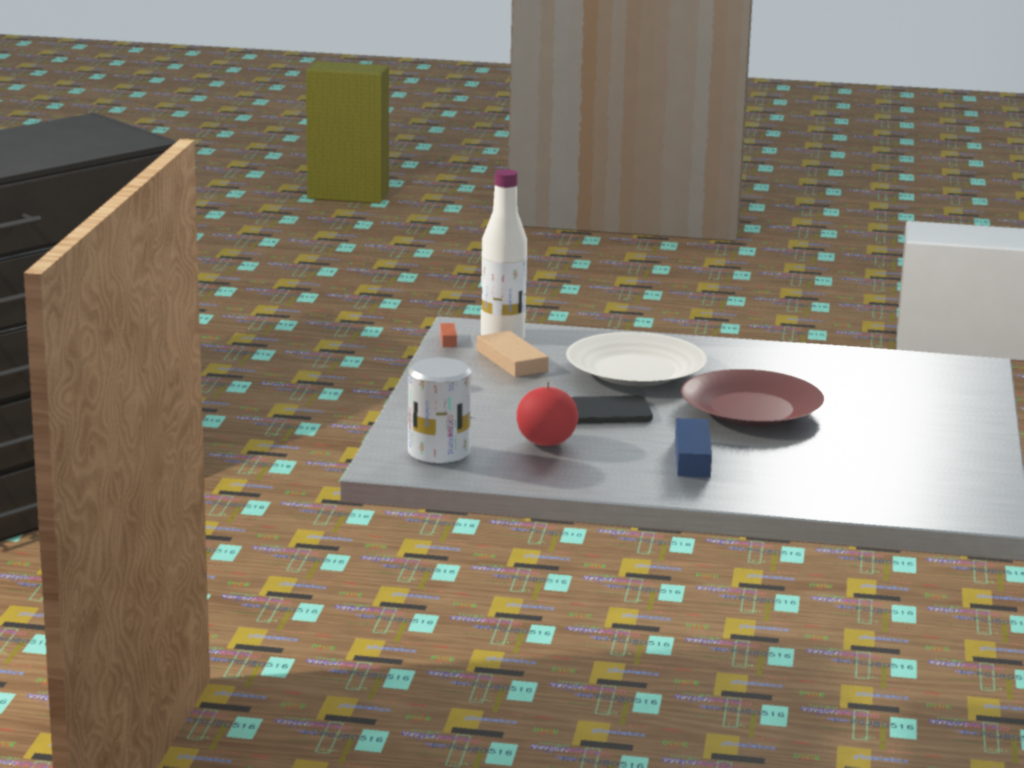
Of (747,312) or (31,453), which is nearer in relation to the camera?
(31,453)

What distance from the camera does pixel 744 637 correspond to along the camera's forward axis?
363.7cm

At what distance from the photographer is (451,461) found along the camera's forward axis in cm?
269.4

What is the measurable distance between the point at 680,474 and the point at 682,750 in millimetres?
756

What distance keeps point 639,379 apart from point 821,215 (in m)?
2.963

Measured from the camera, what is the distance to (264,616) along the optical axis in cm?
367.0

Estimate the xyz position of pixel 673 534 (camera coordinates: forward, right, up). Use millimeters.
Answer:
(3996, 282, -263)

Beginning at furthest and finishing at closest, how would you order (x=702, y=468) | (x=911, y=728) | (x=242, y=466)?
1. (x=242, y=466)
2. (x=911, y=728)
3. (x=702, y=468)

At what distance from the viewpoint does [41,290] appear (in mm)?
2614

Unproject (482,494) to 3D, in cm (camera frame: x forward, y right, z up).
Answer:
(262.6, -3.4, -12.7)

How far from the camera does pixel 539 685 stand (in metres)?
3.474

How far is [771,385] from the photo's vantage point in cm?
293.2

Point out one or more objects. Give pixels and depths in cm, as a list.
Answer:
- box (512, 353): 299.2 cm
- can (439, 410): 266.7 cm

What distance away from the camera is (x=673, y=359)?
3.026 metres

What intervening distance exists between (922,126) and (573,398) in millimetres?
4051

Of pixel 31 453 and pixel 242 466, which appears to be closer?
pixel 31 453

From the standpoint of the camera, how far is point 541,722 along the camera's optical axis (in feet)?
11.052

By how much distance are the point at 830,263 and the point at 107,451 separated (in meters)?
2.884
